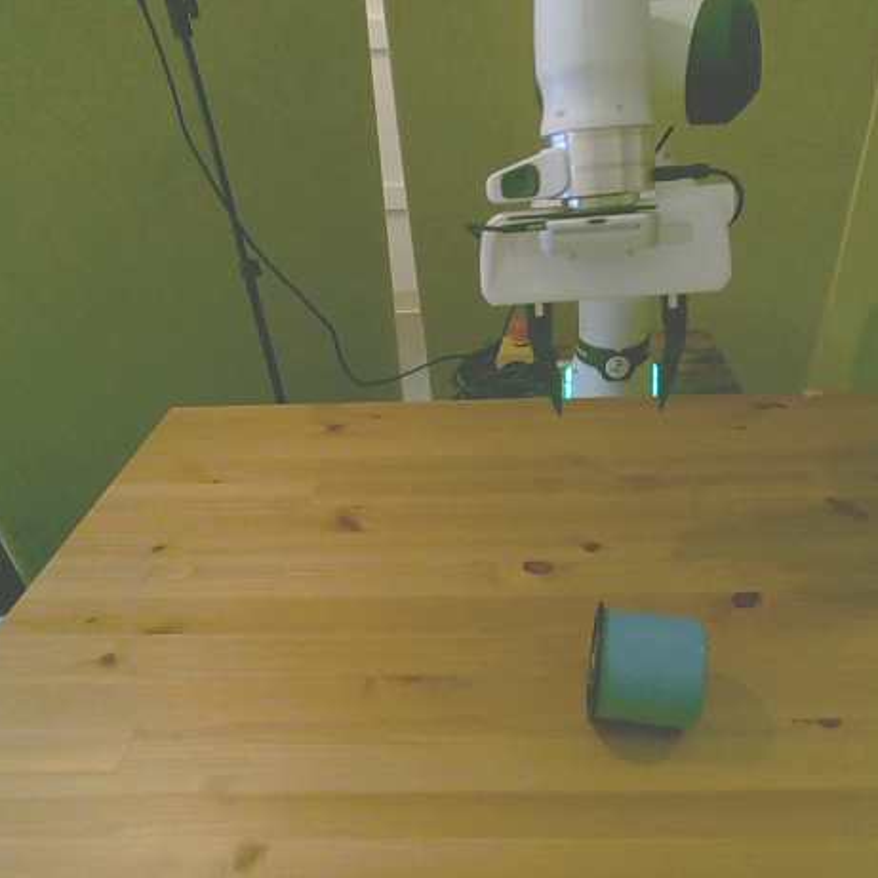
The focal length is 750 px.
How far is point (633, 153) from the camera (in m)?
0.541
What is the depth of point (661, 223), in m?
0.571
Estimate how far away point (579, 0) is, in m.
0.507
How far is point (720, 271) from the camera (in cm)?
57.3
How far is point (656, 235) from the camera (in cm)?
57.5
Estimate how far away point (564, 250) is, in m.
0.588
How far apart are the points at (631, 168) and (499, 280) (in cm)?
13.2
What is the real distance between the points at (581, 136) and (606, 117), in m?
0.021
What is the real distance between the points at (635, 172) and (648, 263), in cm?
6.9
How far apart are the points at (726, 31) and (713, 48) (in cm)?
1.4
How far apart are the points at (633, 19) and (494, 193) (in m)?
0.149
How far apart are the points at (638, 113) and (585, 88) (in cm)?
4.3
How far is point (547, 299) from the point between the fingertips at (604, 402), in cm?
10.2
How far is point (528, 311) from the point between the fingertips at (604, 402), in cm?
10.2
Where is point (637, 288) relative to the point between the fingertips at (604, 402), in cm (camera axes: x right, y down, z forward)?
1.8, -8.6, -5.3
